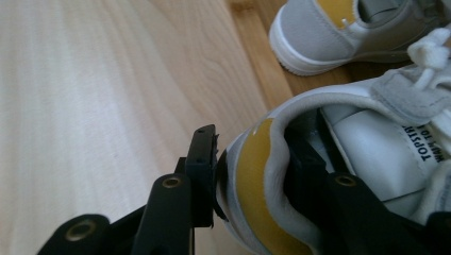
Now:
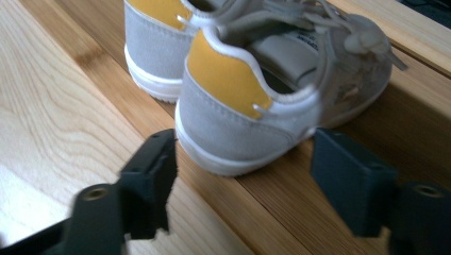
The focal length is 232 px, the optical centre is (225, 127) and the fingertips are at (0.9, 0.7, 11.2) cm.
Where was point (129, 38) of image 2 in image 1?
[289, 14]
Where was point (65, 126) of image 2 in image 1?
[208, 55]
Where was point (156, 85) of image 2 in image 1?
[289, 55]
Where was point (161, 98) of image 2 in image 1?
[285, 65]
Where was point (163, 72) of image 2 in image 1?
[302, 49]
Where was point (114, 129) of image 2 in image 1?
[240, 71]
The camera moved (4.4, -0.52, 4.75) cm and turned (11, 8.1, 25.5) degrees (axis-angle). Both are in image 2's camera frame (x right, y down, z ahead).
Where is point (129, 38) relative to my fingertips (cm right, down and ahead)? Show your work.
In image 1: (289, 14)
Lens distortion: small
Corrected for the turn = (289, 14) rotated by (-11, -8.1, -25.5) degrees = (212, 57)
Parallax in x = 212 - 129 = 83 px
Pixels from centre = 212 - 225 = -13 px
Depth = (focal length * move right - pixels from centre * move ahead) / parallax = (232 * 4.4 - (-13) * 4.75) / 83 = (1020.8 - (-61.75)) / 83 = 1082.55 / 83 = 13.0 cm
Right of the camera = (x - centre x) * depth / focal length = (129 - 225) * 13.0 / 232 = -5.4 cm
Down from the camera = (y - centre y) * depth / focal length = (38 - 127) * 13.0 / 232 = -5.0 cm
Offset = (right, down, depth) - fingertips = (-5.4, -5.0, 13.0) - (0.9, 0.7, 11.2) = (-6.3, -5.7, 1.8) cm
Would the fingertips close on that exact spot? no
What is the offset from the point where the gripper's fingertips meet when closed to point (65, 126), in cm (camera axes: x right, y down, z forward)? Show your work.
In image 1: (208, 55)
Lens distortion: small
Corrected for the turn = (208, 55) rotated by (-11, -8.1, -25.5) degrees = (157, 120)
Parallax in x = 157 - 65 = 92 px
Pixels from centre = 157 - 225 = -68 px
Depth = (focal length * move right - pixels from centre * move ahead) / parallax = (232 * 4.4 - (-68) * 4.75) / 92 = (1020.8 - (-323)) / 92 = 1343.8 / 92 = 14.6 cm
Right of the camera = (x - centre x) * depth / focal length = (65 - 225) * 14.6 / 232 = -10.1 cm
Down from the camera = (y - centre y) * depth / focal length = (126 - 127) * 14.6 / 232 = -0.1 cm
Offset = (right, down, depth) - fingertips = (-10.1, -0.1, 14.6) - (0.9, 0.7, 11.2) = (-11.0, -0.8, 3.4) cm
Would the fingertips close on that exact spot? no
